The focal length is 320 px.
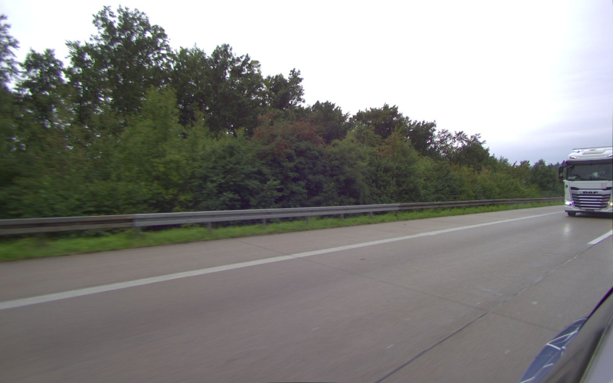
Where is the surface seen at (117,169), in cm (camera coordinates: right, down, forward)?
(-828, -79, 1422)

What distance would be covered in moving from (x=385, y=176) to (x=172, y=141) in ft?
42.4

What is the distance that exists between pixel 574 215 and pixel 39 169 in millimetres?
25377

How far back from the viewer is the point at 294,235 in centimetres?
978

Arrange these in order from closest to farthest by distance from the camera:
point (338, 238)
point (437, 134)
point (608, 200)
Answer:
point (338, 238) < point (608, 200) < point (437, 134)

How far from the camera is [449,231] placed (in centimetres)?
1097

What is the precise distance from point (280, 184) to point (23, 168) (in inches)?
403

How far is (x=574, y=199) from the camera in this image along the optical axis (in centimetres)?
1795

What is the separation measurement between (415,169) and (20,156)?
20.8m

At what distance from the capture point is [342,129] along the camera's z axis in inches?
2065

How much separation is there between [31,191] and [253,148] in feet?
25.5

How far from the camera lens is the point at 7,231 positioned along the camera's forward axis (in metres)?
6.58

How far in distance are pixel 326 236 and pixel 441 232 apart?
13.8 feet

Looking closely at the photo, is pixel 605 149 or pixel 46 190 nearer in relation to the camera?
pixel 46 190

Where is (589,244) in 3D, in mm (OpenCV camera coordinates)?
(7770, 1459, 8566)

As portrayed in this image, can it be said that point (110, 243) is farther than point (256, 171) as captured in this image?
No

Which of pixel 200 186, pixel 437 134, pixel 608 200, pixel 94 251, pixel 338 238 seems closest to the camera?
pixel 94 251

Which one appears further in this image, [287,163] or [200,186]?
[287,163]

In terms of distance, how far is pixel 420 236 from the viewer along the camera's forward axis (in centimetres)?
973

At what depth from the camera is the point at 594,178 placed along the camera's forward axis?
681 inches

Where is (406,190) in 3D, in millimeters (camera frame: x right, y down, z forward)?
(7156, 152, 21800)

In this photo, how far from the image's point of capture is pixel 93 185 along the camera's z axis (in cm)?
1102

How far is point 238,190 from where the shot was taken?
542 inches
